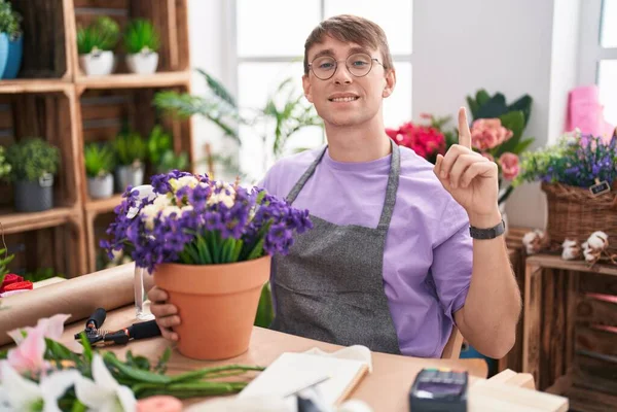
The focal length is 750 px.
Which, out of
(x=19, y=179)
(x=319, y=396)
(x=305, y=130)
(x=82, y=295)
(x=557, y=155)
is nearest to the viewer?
(x=319, y=396)

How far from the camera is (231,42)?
13.1ft

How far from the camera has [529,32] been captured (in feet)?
9.40

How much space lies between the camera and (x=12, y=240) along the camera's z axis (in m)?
3.36

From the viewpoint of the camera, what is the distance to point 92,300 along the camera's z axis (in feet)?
5.04

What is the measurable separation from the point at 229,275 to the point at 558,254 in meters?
1.68

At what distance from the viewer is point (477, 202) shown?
150 cm

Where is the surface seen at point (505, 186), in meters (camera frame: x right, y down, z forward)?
(0.75, -0.07, 2.84)

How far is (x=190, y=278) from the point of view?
1.24m

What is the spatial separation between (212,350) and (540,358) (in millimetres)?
1847

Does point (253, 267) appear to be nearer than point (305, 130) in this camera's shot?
Yes

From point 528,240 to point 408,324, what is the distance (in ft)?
3.62

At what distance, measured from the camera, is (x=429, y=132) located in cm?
279

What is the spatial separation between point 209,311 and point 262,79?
2.79 m

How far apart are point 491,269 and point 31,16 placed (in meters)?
2.41

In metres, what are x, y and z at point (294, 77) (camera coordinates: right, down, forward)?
(-0.07, -0.63, 3.70)

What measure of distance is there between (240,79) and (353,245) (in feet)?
8.08

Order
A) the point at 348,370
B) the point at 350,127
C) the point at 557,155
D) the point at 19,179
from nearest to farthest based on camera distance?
the point at 348,370, the point at 350,127, the point at 557,155, the point at 19,179

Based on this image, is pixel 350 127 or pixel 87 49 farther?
pixel 87 49

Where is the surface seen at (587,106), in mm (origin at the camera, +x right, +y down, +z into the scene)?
(1079, -384, 2887)

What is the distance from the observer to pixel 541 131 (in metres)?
2.89

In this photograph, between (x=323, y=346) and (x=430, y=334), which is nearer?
(x=323, y=346)

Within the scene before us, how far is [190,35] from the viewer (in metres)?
3.75
